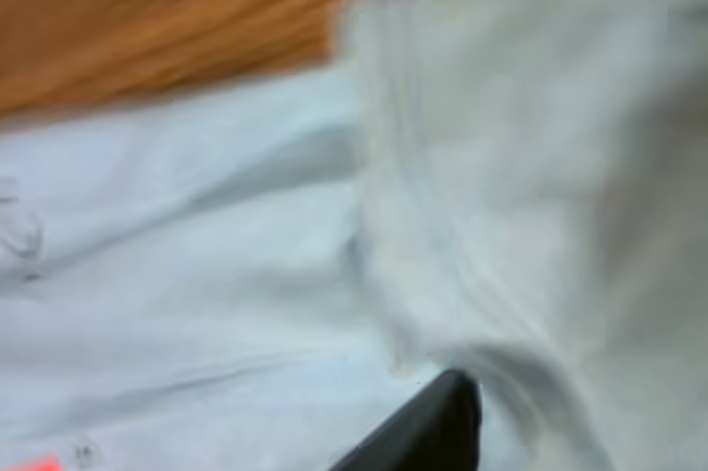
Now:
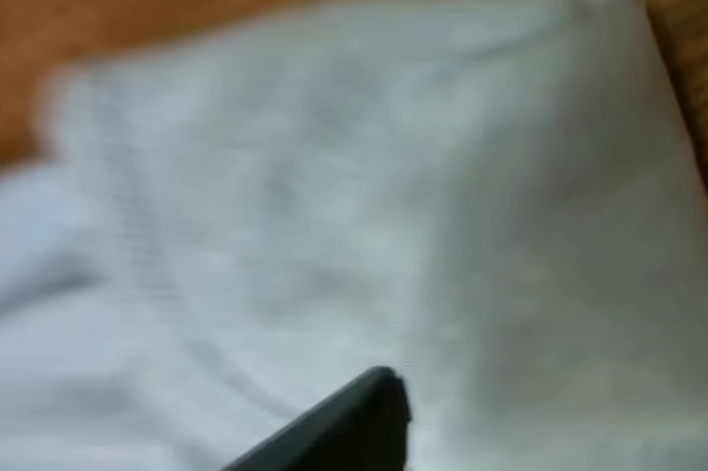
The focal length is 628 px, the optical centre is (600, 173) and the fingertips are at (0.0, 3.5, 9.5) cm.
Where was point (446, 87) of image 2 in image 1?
[672, 37]
